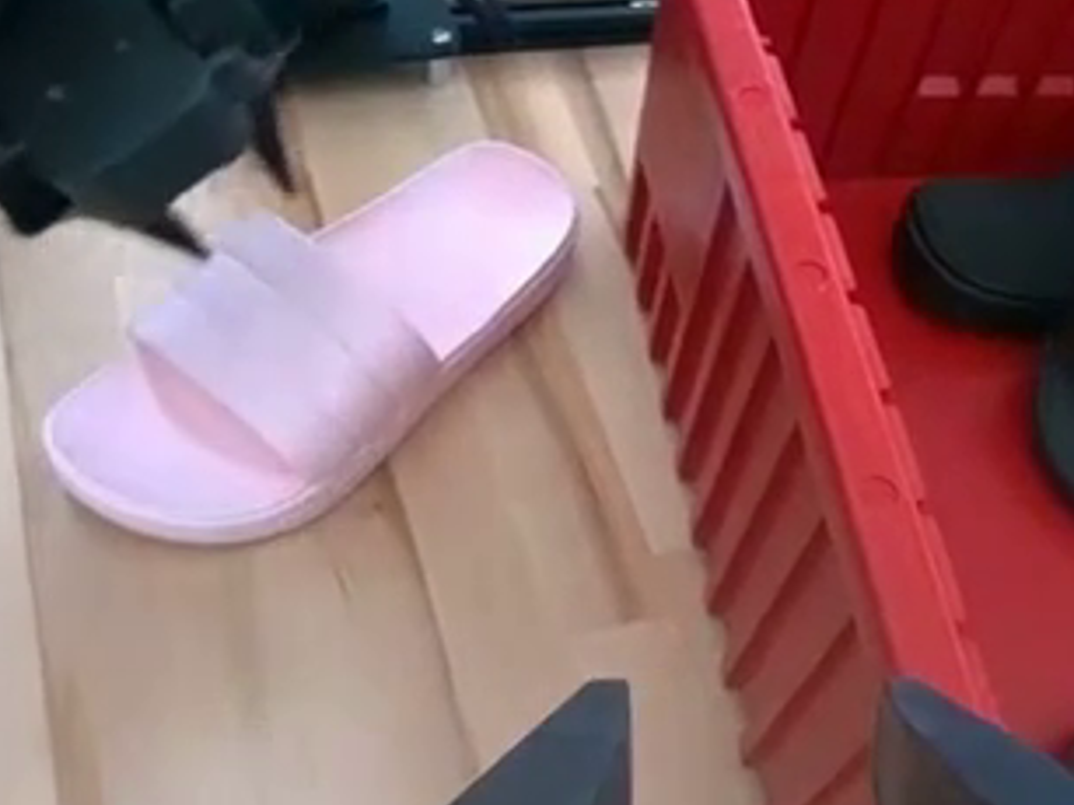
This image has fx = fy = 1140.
The width of the pink slide is 10.8 centimeters.
The distance from the camera to the pink slide is 43.3 centimeters.
